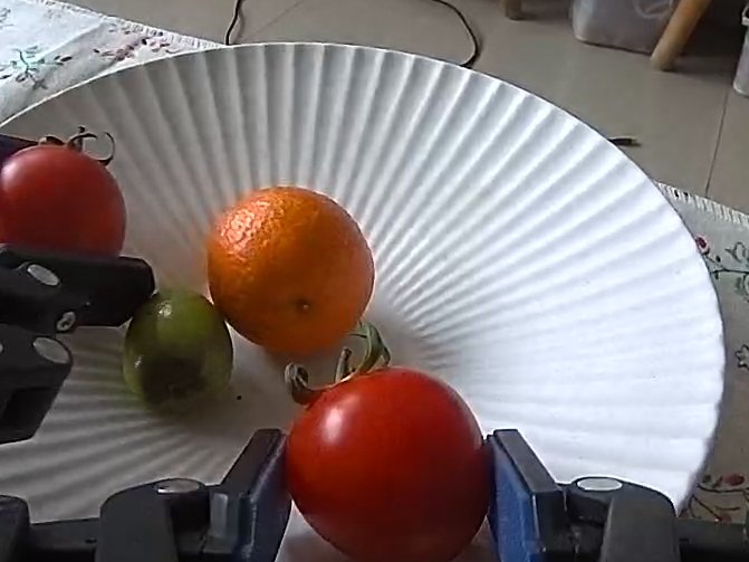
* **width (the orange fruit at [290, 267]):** 41 mm
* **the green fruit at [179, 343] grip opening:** 26 mm
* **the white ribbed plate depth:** 224 mm
